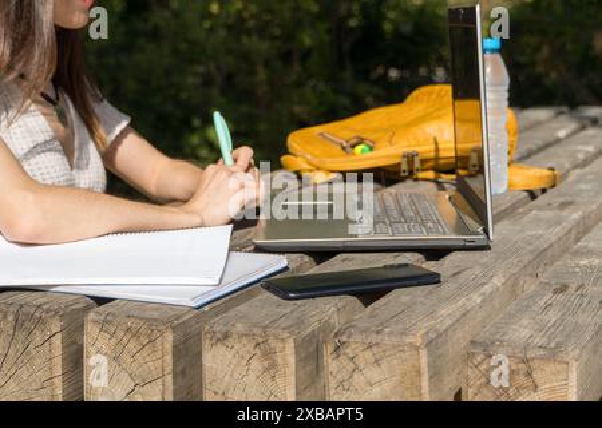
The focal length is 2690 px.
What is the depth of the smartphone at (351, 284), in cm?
234.2
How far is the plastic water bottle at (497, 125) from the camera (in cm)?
297.2
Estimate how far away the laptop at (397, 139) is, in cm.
257.7
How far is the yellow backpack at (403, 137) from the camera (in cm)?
299.1
